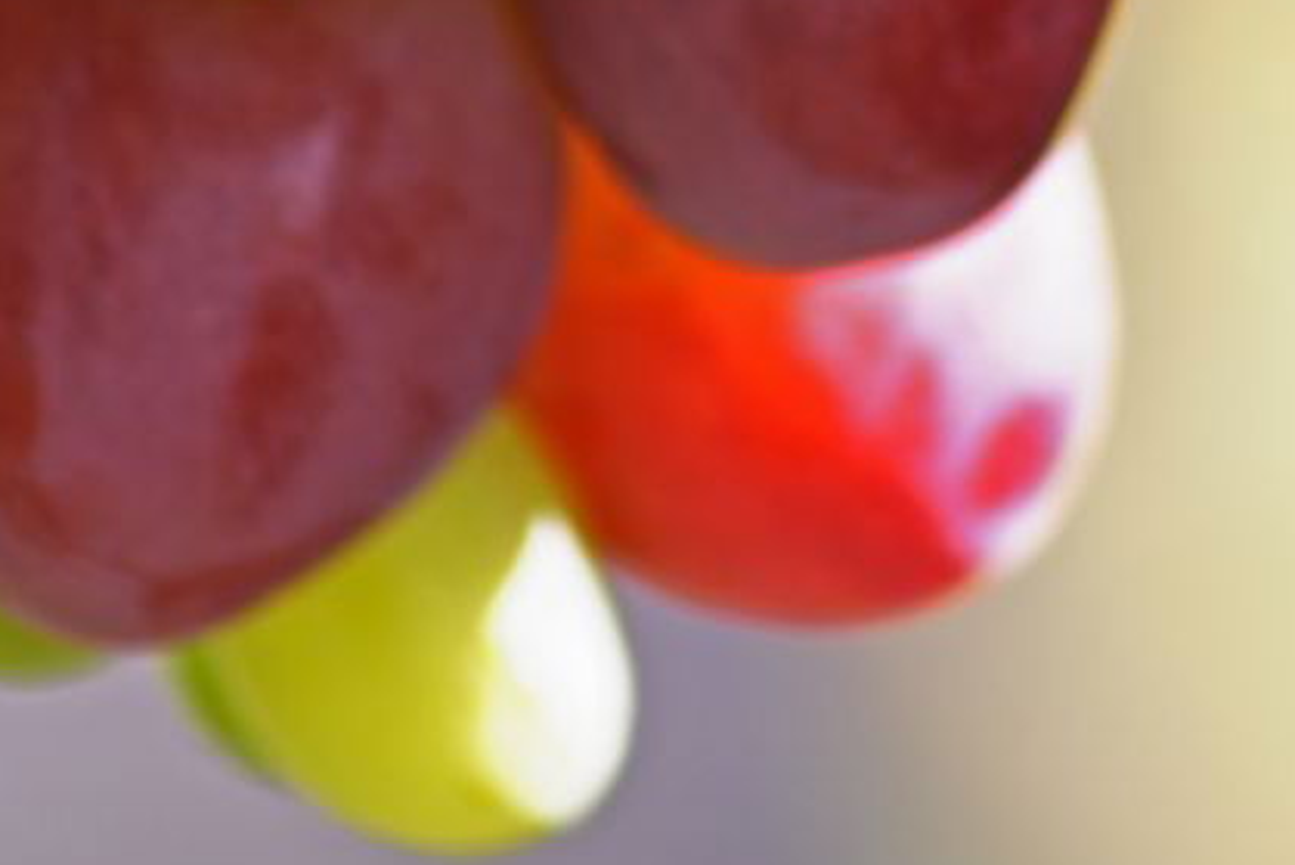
Check: the surface at (686, 410) nearer than 35 centimeters to camera? Answer yes or no.
Answer: yes
From where this photo was taken, how far away is the surface at (168, 110) (cm)? Just the number.
Answer: 14.3
How far does the translucent grape near (175, 271) sit from the green grape near (438, 668) (cm)? Just the number.
Answer: 2.0
